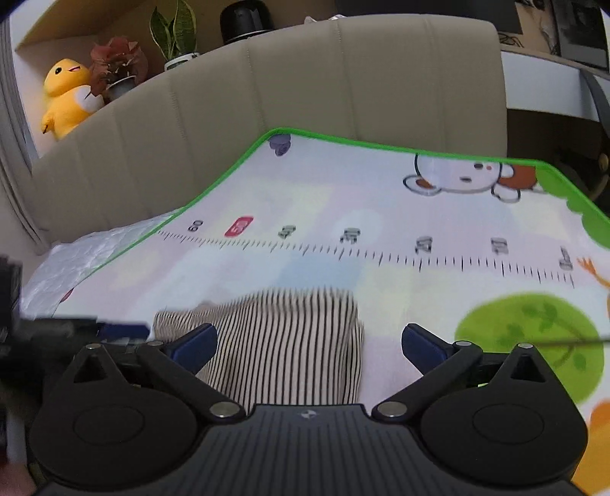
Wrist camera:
What depth would a depth sensor at the camera report for point [373, 382]?
Answer: 216 mm
How long would a straight line from point [204, 445] to point [174, 32] be?
Answer: 1077 mm
Does the camera see point [339, 129] from a shorter distance than point [174, 32]? (yes/no)
Answer: yes
Depth to point [349, 79], please.
Answer: 469 mm
Estimate the camera's range to point [204, 445].
Answer: 44 mm
What distance separates point [214, 136] from the camera?
Answer: 555 mm
What's the camera's distance to point [449, 452]?
Answer: 40 mm
Estimate how far point [339, 129] lies from point [373, 382] in the physical scene.
Answer: 478 mm
